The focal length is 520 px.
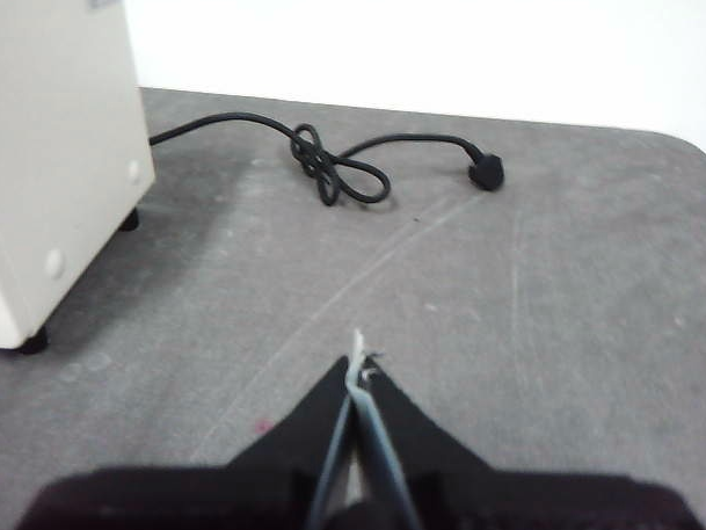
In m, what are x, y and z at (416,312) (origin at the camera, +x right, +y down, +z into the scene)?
(0.047, 0.035, 0.384)

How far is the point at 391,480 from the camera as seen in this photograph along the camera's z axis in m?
0.081

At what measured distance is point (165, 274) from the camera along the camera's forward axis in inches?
15.70

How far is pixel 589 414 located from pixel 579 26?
1.712 feet

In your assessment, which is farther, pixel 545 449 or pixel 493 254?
pixel 493 254

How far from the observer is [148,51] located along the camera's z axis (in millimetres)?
710

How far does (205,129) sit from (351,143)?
17.3cm

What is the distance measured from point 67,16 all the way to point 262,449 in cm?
31.6

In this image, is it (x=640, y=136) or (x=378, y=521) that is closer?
(x=378, y=521)

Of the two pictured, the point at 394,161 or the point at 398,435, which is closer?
the point at 398,435

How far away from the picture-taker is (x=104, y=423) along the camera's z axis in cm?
29.0

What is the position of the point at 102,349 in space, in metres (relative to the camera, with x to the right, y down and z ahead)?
(-0.158, 0.054, 0.333)

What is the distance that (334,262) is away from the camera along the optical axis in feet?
1.402

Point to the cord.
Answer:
(336, 171)

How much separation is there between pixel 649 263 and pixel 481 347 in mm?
203

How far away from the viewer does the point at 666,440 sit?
305 mm

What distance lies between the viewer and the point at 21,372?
1.031 ft

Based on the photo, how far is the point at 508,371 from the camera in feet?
1.117
